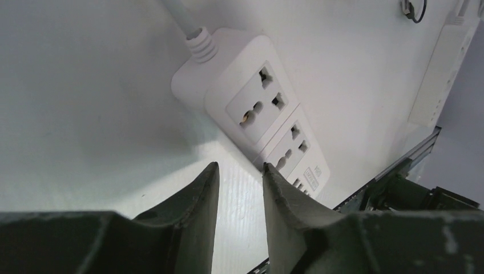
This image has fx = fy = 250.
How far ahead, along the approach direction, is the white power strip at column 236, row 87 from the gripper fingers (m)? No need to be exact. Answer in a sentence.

In the pointing direction, the distance still to close between the jaws and the white power strip at column 236, row 87 is 0.01 meters.

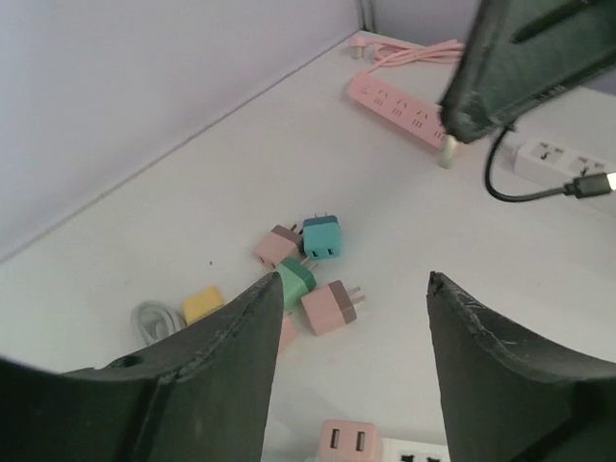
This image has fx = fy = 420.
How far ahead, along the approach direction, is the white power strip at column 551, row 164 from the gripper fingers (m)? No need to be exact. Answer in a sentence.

In the pointing direction, the distance still to close between the jaws and the white power strip at column 551, row 164 is 0.30 meters.

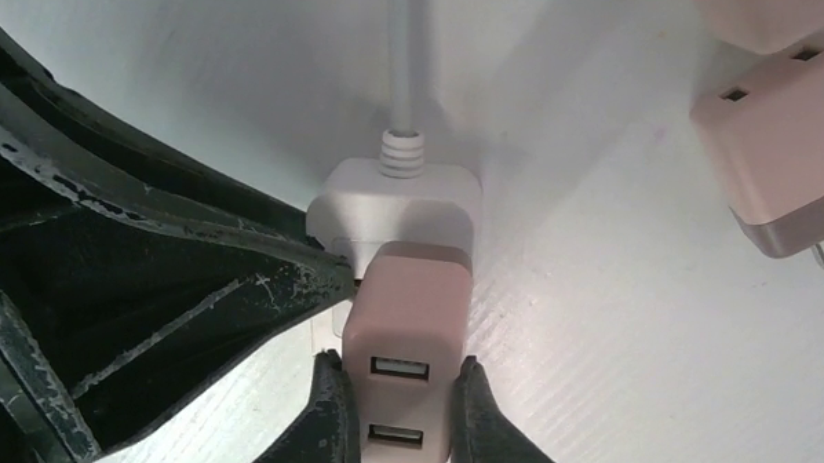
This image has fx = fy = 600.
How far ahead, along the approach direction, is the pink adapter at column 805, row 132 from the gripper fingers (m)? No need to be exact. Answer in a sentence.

In the pointing direction, the distance still to close between the jaws and the pink adapter at column 805, row 132 is 0.04 meters.

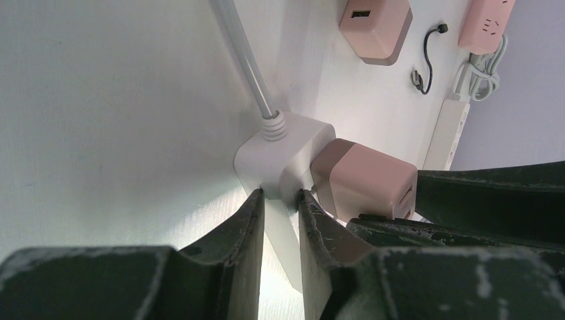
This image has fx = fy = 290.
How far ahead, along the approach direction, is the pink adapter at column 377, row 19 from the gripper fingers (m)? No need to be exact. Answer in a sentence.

In the pointing direction, the distance still to close between the jaws and the pink adapter at column 377, row 19 is 0.09 meters.

